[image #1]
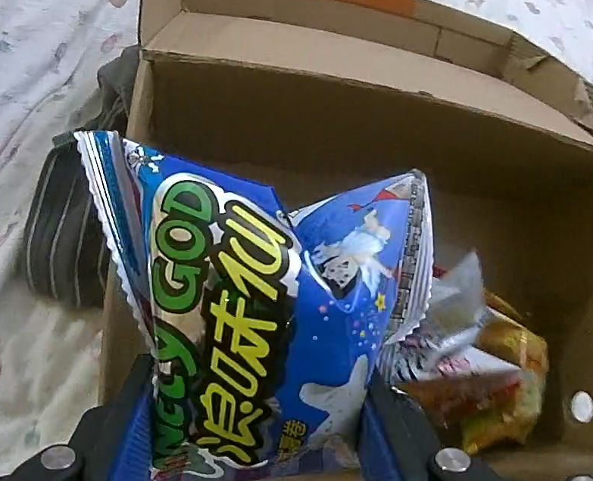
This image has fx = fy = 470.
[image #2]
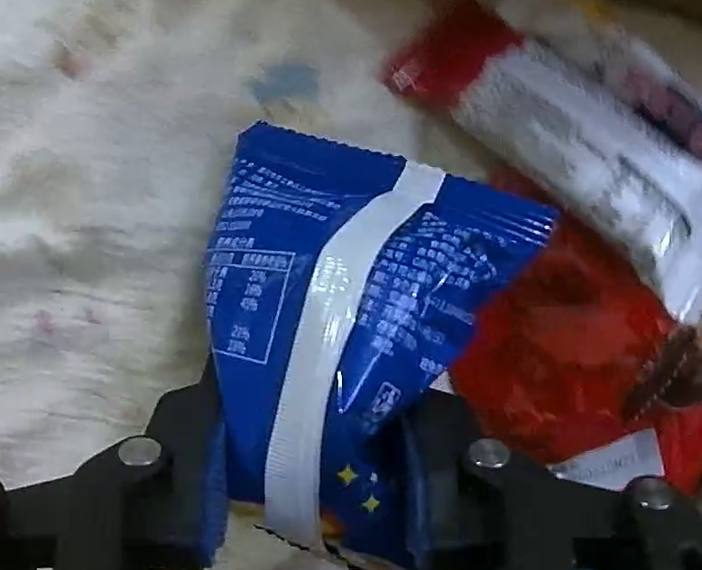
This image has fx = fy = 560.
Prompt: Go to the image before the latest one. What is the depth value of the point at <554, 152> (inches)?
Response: ~9.3 inches

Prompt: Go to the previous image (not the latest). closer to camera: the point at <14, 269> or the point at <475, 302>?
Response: the point at <475, 302>

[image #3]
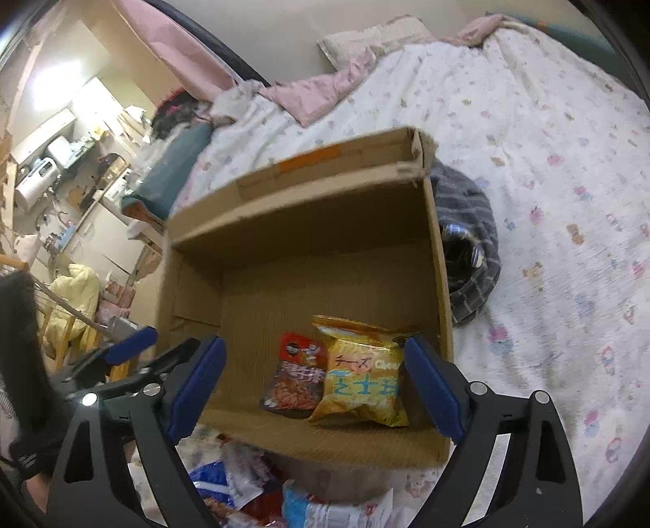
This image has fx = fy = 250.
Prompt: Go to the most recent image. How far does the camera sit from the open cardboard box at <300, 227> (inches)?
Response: ~8.8 inches

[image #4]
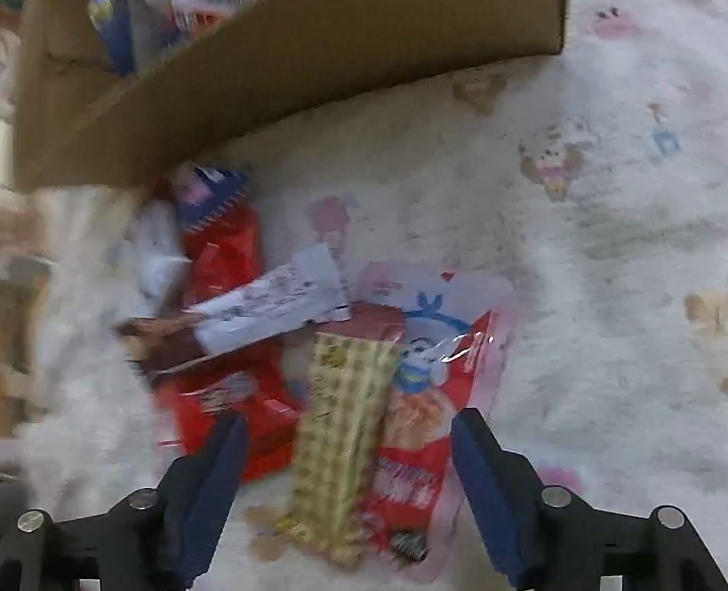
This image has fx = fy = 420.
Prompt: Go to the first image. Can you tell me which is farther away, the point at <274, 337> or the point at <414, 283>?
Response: the point at <414, 283>

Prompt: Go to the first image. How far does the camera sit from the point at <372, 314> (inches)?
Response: ~4.0 inches

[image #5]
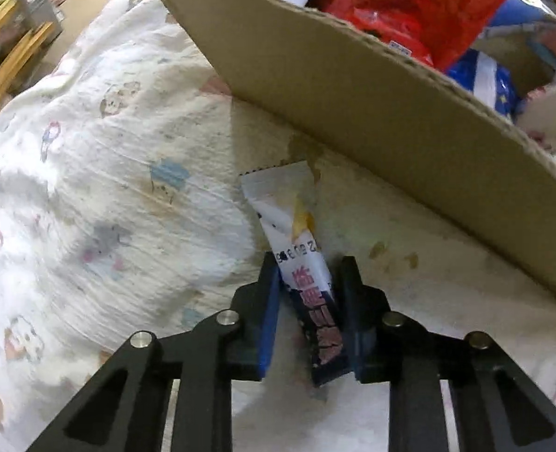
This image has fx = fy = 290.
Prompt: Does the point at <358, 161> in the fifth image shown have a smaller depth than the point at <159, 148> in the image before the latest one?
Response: yes

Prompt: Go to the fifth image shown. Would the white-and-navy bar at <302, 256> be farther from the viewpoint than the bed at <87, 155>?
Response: no

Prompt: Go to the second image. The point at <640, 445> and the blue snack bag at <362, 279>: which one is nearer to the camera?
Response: the blue snack bag at <362, 279>

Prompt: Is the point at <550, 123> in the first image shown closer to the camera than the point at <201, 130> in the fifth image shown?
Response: no

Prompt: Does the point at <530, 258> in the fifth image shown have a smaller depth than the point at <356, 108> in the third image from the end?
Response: yes

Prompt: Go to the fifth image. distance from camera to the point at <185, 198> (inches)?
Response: ~4.8 inches

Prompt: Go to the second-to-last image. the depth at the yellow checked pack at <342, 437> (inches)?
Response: ~5.3 inches

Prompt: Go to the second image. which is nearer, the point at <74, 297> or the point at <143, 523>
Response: the point at <143, 523>

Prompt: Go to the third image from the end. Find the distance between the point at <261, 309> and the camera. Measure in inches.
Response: ~11.8 inches

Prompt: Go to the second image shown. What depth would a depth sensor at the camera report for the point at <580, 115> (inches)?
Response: ~5.0 inches

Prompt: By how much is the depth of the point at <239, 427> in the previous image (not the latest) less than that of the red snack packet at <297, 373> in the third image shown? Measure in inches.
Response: 5.5 inches

